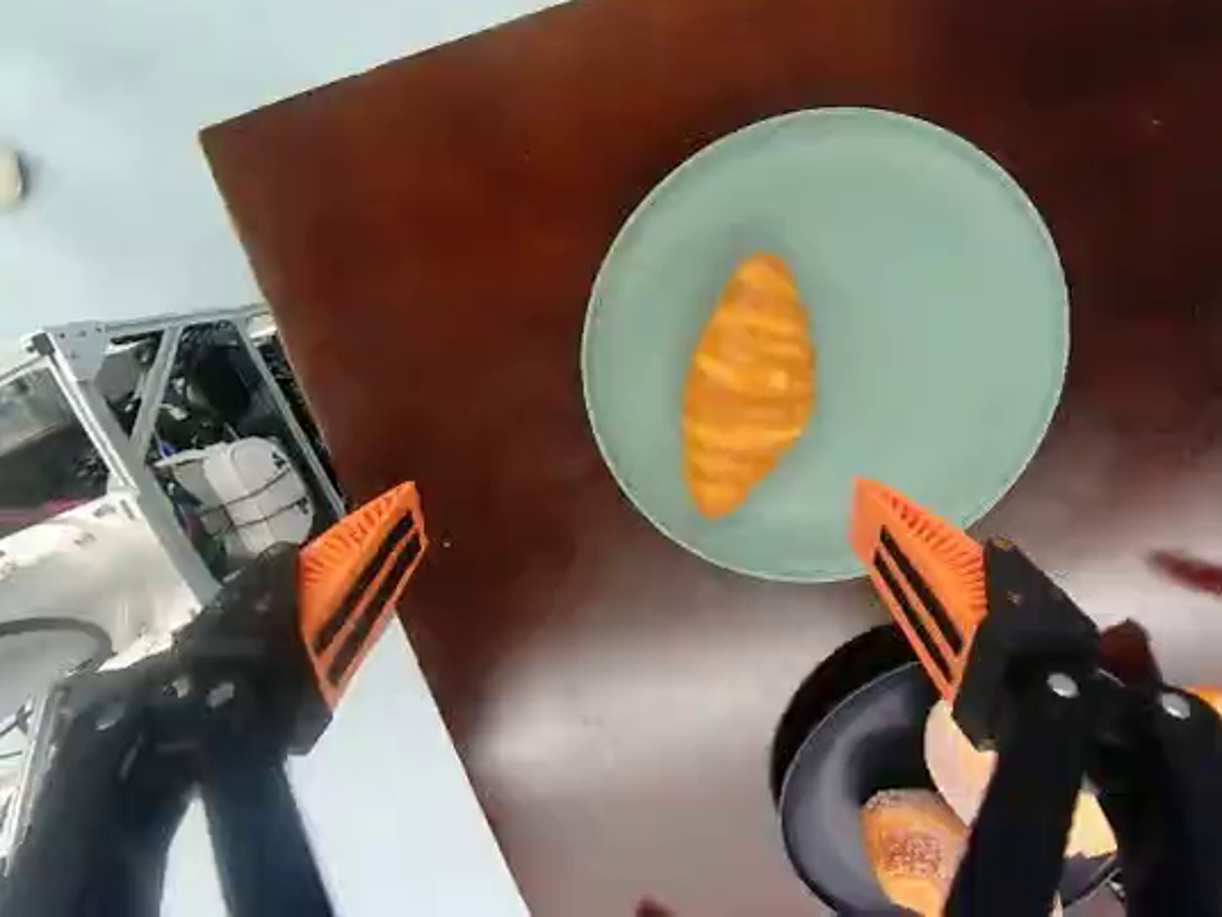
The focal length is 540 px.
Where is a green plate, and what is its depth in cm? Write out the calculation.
Location: (947, 315)
Endpoints: (597, 446), (1051, 238)
Apparent size = sqrt((1051 - 597)**2 + (446 - 238)**2) = 499 px
Physical size ~ 26.0 cm
Distance from the camera = focal length * physical size / apparent size = 540 * 26.0 / 499 = 28.1 cm
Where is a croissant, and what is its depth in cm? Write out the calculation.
Location: (751, 386)
Endpoints: (746, 258), (746, 496)
Apparent size = 496 - 258 = 238 px
Physical size ~ 12.6 cm
Distance from the camera = focal length * physical size / apparent size = 540 * 12.6 / 238 = 28.6 cm
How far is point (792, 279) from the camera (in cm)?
27.9
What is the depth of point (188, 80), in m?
0.962
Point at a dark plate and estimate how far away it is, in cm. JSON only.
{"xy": [826, 826], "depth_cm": 38.2}
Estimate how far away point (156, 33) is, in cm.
94.6
